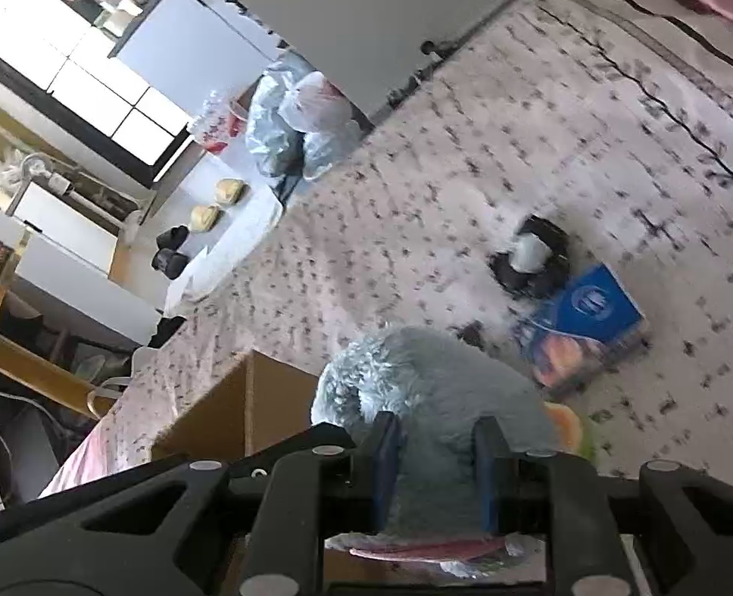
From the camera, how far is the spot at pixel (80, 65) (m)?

It's about 2.766 meters away.

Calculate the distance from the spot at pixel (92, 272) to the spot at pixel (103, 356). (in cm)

About 35.1 centimeters, straight-line.

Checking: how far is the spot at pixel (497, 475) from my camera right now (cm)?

Depth: 9.5 centimeters.

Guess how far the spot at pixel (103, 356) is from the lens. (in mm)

It's 1820 millimeters away.

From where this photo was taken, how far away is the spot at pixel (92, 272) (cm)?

196.5 centimeters from the camera.

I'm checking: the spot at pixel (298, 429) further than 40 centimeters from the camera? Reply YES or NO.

NO

